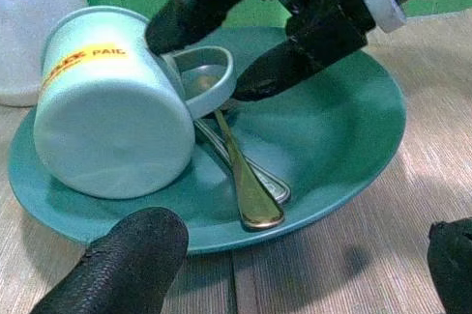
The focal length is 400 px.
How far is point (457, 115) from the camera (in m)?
0.25
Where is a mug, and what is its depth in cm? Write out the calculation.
Pixel: (114, 132)
Edges: (43, 75), (193, 137)
Apparent size = √((193 - 43)² + (137 - 75)²) = 162 px
Physical size ≈ 7.3 cm
Distance from the camera = focal length × physical size / apparent size = 400 × 7.3 / 162 = 18.0 cm
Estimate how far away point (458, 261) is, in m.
0.09
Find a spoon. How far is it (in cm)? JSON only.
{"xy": [260, 211], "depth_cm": 17.7}
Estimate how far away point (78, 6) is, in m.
0.30
